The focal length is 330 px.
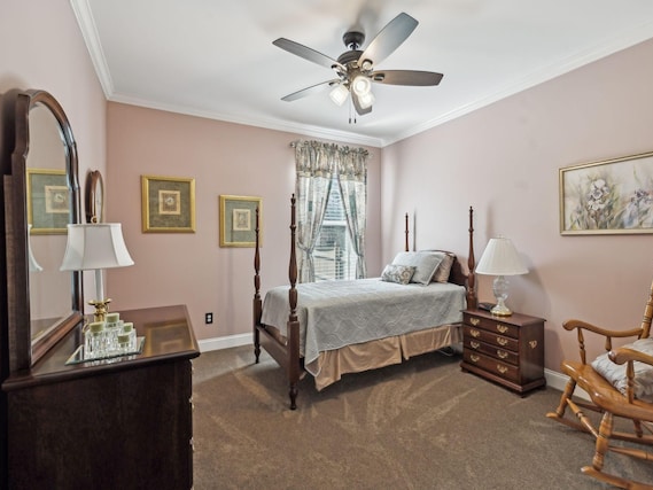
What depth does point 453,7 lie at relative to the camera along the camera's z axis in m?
2.07

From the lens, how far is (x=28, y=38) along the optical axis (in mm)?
1405

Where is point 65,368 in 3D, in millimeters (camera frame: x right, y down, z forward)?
(-918, 438, 1218)

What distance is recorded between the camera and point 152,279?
11.9ft

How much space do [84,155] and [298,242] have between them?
7.91 ft

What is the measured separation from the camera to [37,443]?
116cm

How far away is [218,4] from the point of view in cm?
209

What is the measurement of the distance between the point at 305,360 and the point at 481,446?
4.29 ft

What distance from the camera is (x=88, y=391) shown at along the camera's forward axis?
1.23 m

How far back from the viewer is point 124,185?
350 cm

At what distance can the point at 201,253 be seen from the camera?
12.6 feet

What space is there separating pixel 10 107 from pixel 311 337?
83.1 inches

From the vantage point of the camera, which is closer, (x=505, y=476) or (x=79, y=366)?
(x=79, y=366)

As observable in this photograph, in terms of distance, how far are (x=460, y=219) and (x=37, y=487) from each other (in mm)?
3726

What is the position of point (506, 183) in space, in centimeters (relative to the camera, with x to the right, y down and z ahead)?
(176, -61, 318)

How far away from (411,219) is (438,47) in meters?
2.27

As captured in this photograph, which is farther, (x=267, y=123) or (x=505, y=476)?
(x=267, y=123)

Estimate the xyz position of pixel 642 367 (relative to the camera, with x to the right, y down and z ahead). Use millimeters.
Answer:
(1767, 686, 1793)

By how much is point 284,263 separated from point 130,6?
285 cm

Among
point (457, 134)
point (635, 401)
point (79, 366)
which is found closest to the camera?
point (79, 366)

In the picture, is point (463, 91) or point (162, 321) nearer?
point (162, 321)

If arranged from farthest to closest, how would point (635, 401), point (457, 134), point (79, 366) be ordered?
1. point (457, 134)
2. point (635, 401)
3. point (79, 366)

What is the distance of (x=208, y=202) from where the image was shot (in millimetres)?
3865
